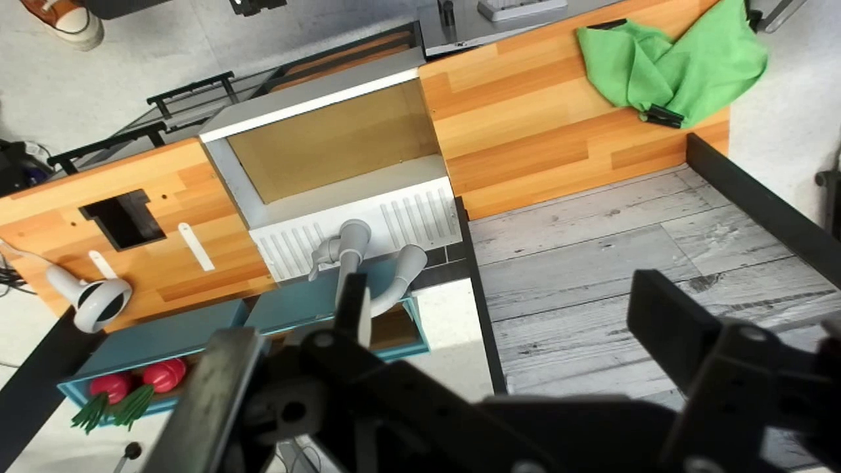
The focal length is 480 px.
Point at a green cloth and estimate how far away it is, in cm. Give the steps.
Position in the image: (696, 69)
Endpoints: (593, 86), (767, 51)
Span in pixels = √((767 - 593)² + (86 - 51)²) = 177 px
Real span ≈ 22.5 cm
Depth = focal length × real span / span in pixels = 480 × 22.5 / 177 = 61.0 cm
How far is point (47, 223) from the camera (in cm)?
77.0
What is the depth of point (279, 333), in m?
0.728
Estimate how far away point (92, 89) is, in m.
1.220
